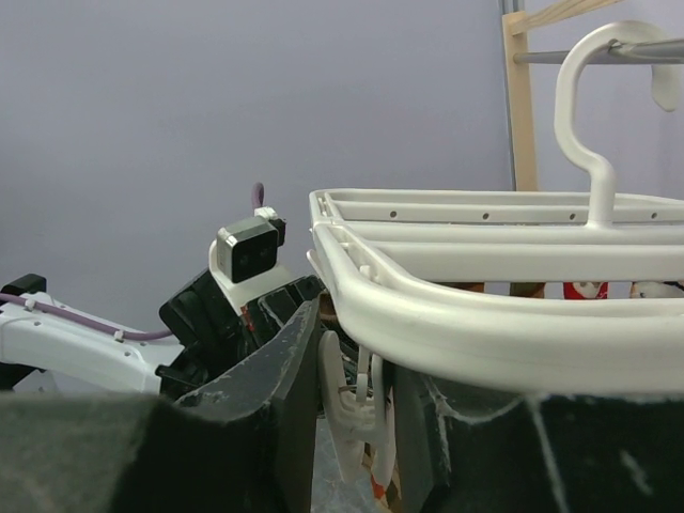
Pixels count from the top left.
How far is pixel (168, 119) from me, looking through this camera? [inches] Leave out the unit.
29.6

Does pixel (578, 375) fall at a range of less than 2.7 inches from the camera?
no

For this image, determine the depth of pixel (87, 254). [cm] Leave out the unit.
78.8

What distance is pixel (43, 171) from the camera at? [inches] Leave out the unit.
29.1

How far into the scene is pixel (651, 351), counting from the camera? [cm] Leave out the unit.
8.7

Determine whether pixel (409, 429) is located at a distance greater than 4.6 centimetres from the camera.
yes

